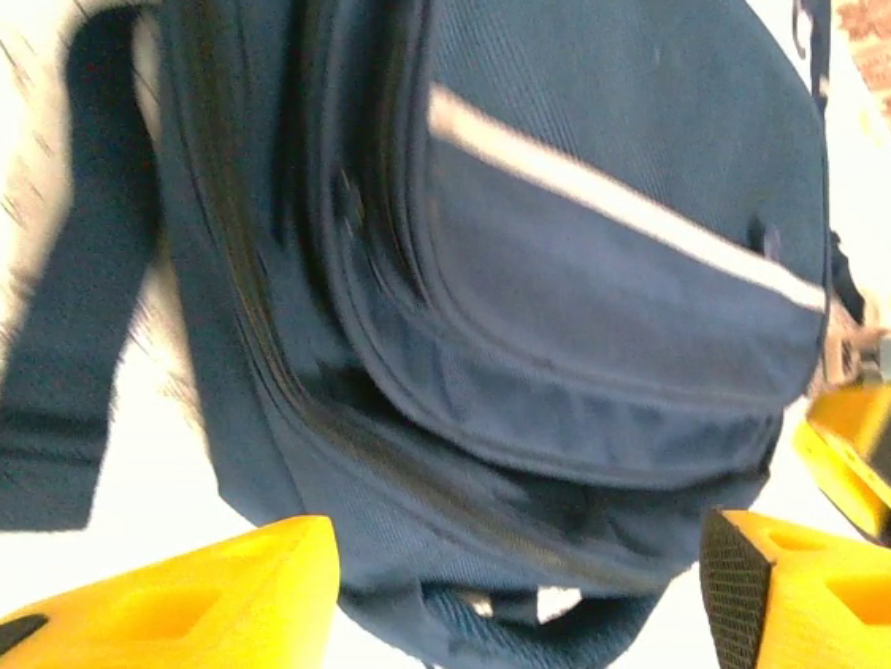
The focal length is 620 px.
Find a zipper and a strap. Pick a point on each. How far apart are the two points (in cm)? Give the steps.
Zipper: at (321, 420), depth ≈ 14.9 cm
Strap: at (67, 346), depth ≈ 14.6 cm
Offset in the image plane ≈ 6.3 cm
Depth offset = 14.9 - 14.6 = 0.3 cm
Distance = √(offset in the image plane² + depth offset²) = √(6.3² + 0.3²) = 6.3 cm
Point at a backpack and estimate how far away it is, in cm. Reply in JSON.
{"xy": [482, 191], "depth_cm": 15.8}
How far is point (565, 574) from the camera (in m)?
0.187
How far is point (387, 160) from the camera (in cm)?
14.0
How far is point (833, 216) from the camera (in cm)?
52.0
